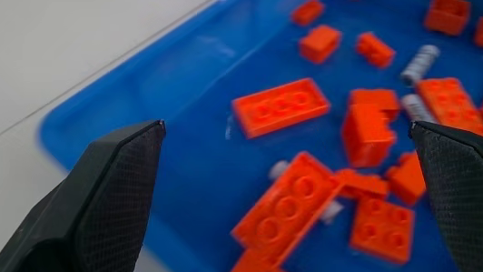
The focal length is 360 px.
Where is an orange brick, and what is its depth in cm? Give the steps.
Location: (319, 45)
Edges: (309, 33), (331, 54)
Size in pixels = √((331 - 309)² + (54 - 33)²) = 30 px
Real size ≈ 2.5 cm
Depth = focal length × real size / size in pixels = 360 × 2.5 / 30 = 30.0 cm
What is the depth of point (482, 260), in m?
0.070
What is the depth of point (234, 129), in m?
0.252
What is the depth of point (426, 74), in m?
0.291
